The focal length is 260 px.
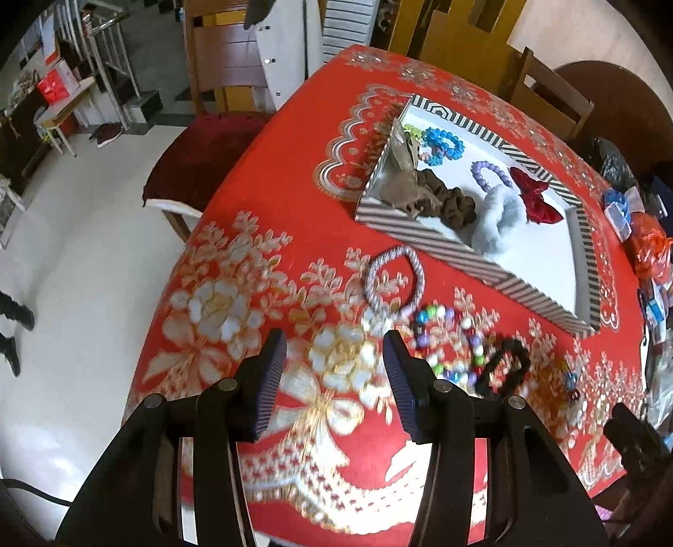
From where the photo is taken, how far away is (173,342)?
171 millimetres

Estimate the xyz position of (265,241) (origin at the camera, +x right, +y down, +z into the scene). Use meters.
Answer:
(-0.057, -0.028, 0.211)

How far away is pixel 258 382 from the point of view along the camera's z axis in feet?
0.265

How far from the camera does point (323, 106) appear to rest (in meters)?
0.296

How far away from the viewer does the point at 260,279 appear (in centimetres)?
19.9

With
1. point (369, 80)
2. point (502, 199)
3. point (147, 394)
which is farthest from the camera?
point (369, 80)

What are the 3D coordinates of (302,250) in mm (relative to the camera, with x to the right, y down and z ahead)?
(-26, -21, 212)

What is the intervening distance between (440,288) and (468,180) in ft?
0.511

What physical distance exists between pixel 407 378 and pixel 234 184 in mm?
229

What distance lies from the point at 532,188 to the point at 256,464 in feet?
1.446

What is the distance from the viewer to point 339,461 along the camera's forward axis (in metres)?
0.154

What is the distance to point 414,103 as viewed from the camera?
29.1cm

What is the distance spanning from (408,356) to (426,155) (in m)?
0.251

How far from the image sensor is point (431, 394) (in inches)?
2.90

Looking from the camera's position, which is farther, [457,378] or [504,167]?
[504,167]

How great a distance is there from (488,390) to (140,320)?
44.51 inches

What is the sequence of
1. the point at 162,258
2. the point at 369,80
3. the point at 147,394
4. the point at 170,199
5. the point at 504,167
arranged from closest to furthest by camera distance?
1. the point at 147,394
2. the point at 504,167
3. the point at 369,80
4. the point at 170,199
5. the point at 162,258

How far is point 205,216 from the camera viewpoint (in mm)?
215

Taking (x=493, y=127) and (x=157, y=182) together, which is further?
(x=157, y=182)

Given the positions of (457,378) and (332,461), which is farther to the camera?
(457,378)

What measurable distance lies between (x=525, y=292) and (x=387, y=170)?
7.28 inches

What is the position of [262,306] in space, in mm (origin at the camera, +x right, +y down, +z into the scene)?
(-54, 23, 191)

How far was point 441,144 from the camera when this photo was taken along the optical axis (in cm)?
26.6
